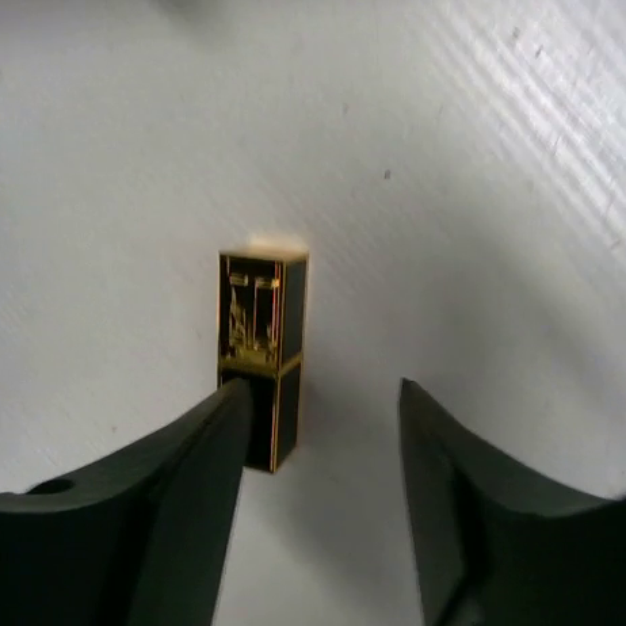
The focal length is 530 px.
Operator: Where does the gold-and-black lipstick sit laterally compared with the fingertips? Report lengths in metres. Use signs: + is right.
Robot: -0.021
Operator: How far does the hand need to go straight ahead to be even with the gold-and-black lipstick? Report lengths in metres.
Robot: 0.020
